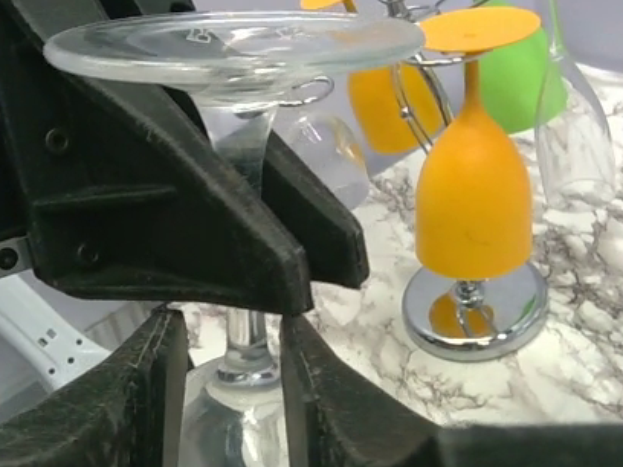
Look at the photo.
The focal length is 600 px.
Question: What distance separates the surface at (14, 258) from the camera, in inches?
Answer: About 6.1 in.

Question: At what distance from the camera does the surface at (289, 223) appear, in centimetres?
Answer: About 12.4 cm.

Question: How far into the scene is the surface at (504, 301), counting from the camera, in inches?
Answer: About 24.3 in.

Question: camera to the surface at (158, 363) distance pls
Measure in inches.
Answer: About 4.0 in.

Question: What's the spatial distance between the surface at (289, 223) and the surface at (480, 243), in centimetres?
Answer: About 31.3 cm.

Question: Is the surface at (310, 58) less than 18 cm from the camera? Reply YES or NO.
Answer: YES.

